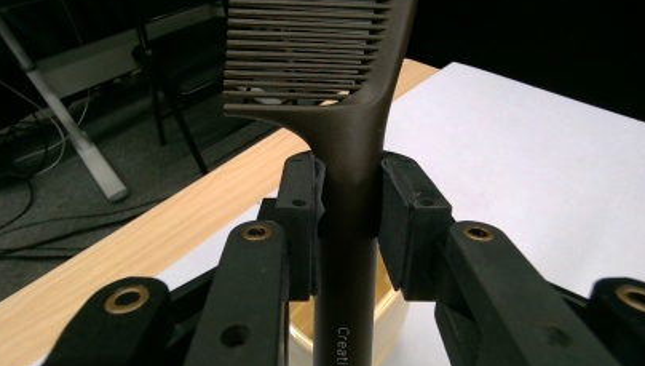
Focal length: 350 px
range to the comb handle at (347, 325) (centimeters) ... 10.8
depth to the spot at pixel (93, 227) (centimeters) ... 119.2
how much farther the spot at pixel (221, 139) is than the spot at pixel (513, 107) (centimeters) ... 100.0
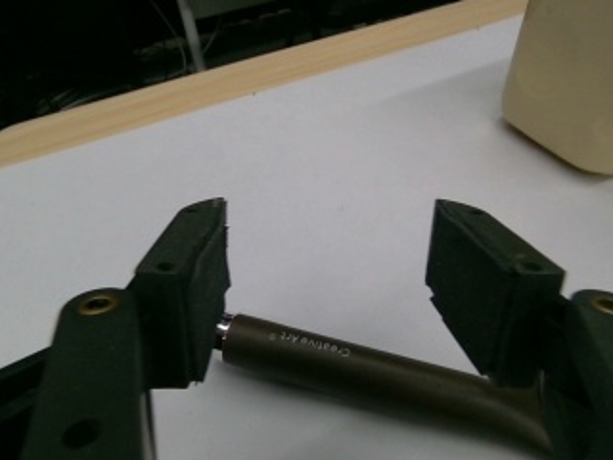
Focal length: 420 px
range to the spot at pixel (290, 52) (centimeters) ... 39.0
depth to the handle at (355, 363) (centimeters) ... 14.2
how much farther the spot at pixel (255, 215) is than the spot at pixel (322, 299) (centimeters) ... 3.7
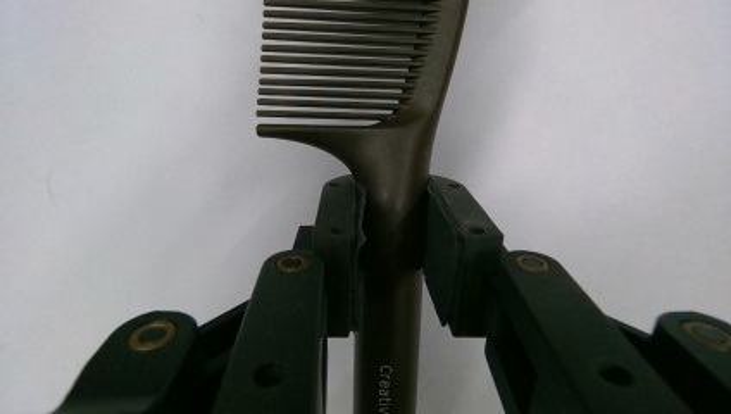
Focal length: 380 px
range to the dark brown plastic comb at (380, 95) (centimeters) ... 9.5
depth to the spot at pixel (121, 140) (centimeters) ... 15.6
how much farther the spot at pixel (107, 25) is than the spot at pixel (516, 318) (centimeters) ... 9.1
